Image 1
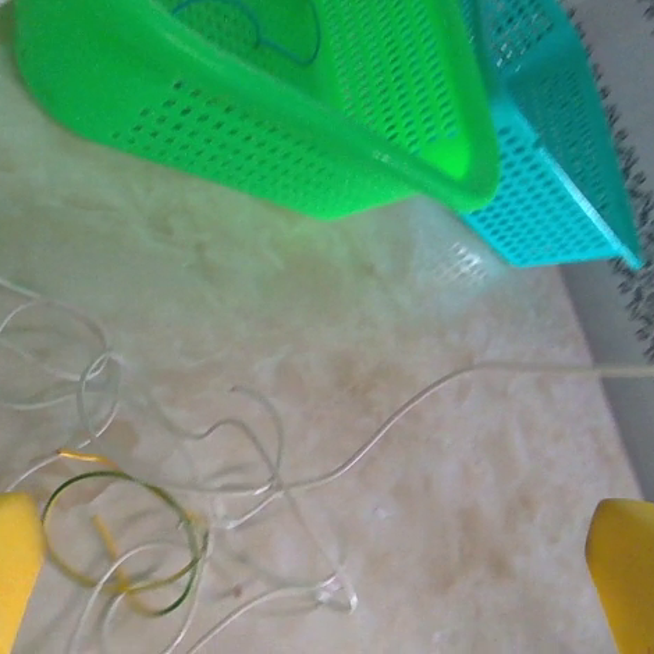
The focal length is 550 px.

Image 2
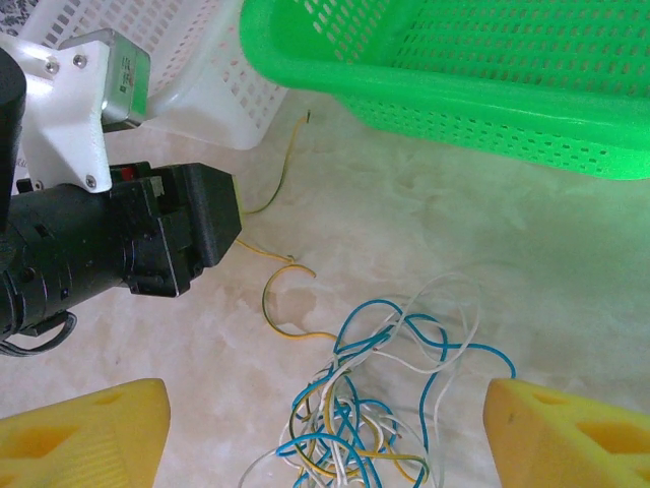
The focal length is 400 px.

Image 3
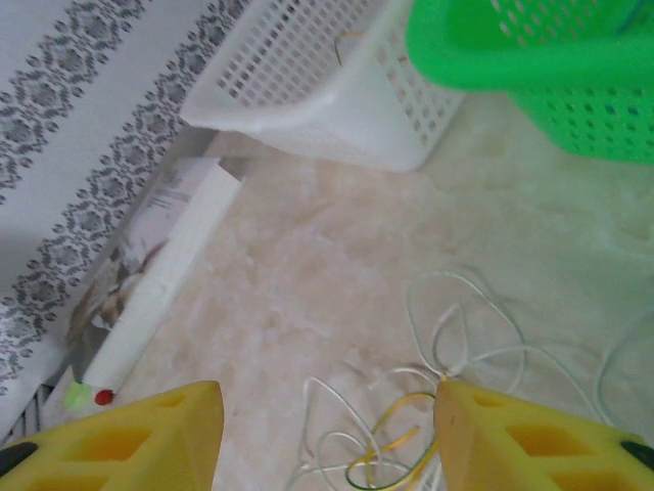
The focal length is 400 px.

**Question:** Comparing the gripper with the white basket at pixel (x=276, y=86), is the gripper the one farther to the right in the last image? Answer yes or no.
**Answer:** Yes.

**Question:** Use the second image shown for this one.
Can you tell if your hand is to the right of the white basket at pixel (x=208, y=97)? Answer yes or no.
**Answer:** Yes.

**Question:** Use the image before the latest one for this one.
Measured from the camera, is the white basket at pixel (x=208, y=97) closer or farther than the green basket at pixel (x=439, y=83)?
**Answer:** Farther.

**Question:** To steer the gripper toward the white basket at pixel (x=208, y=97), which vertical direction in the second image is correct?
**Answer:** Up.

